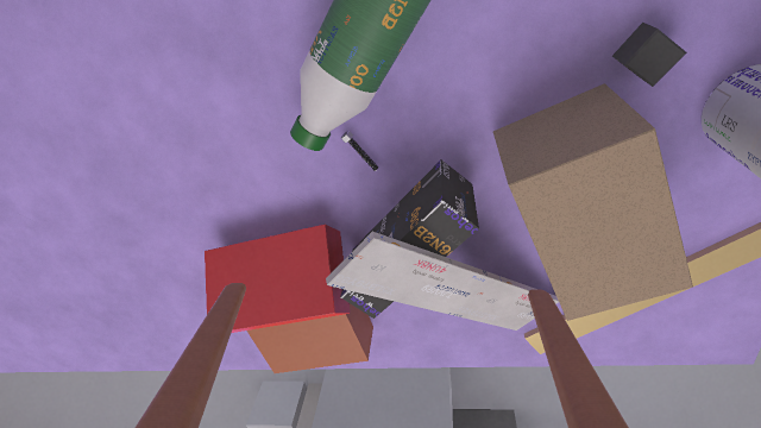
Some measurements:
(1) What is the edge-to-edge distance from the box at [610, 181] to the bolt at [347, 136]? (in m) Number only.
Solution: 0.103
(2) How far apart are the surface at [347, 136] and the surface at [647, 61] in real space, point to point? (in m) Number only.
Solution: 0.228
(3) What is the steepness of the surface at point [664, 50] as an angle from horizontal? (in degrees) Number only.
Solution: 0
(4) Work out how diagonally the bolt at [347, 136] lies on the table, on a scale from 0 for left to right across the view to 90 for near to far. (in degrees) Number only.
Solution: 49
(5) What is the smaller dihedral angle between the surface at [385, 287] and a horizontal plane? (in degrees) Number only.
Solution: 25
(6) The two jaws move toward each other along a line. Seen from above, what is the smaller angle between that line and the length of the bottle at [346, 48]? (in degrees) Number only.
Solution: 60
